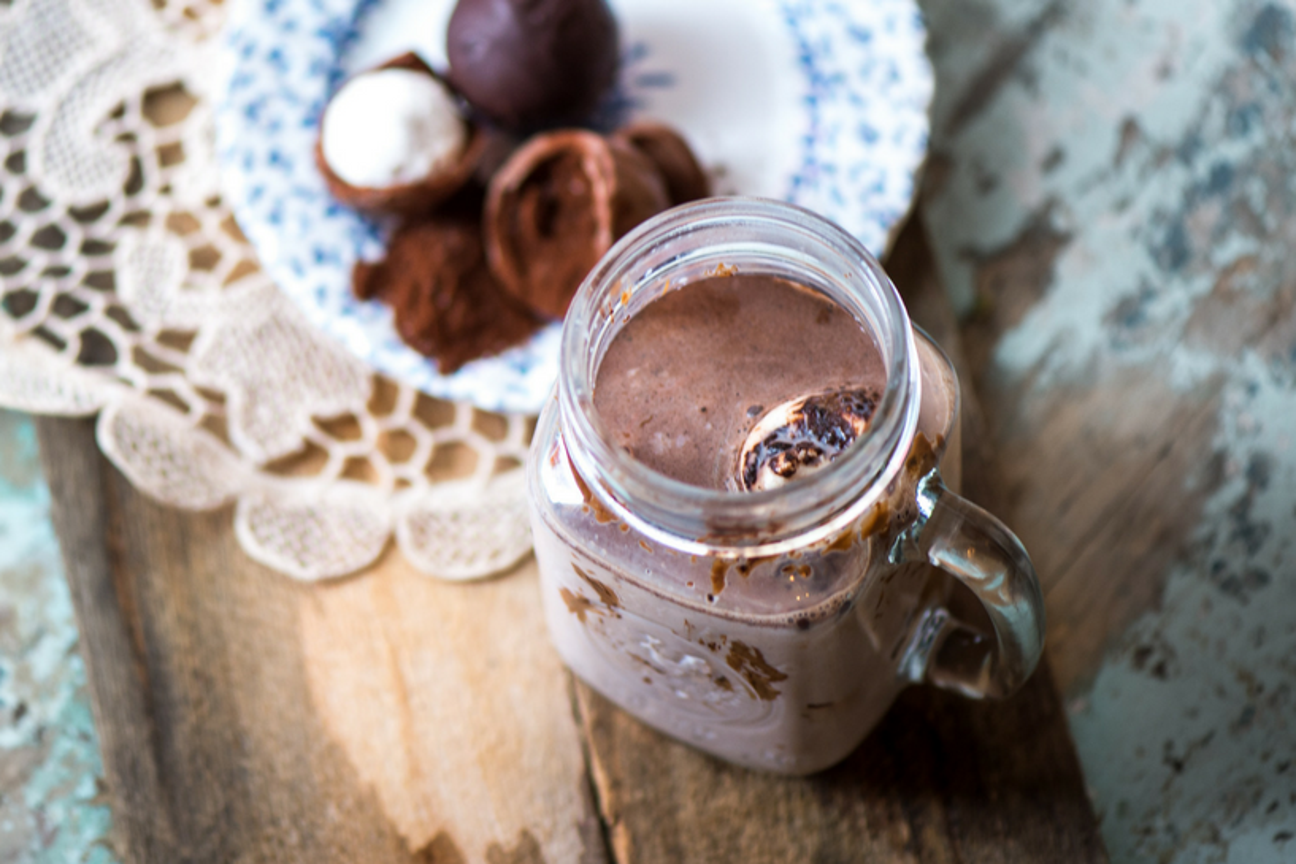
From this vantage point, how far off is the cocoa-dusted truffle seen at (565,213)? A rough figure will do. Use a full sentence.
Along the camera's viewing axis, the cocoa-dusted truffle seen at (565,213) is 39 centimetres out.

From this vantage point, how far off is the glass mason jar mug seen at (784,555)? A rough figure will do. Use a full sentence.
Along the camera's viewing axis, the glass mason jar mug seen at (784,555) is 27 centimetres out.

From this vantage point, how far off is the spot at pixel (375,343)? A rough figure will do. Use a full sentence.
Along the camera's viewing axis, the spot at pixel (375,343) is 38 centimetres out.

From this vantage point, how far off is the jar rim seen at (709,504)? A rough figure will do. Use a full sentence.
Along the camera's viewing axis, the jar rim seen at (709,504) is 26 centimetres out.

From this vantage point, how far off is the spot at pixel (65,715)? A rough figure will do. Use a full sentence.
Along the camera's viewing axis, the spot at pixel (65,715) is 40 centimetres out.

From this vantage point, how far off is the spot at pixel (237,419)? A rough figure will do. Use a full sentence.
Along the camera's viewing axis, the spot at pixel (237,419) is 38 centimetres out.

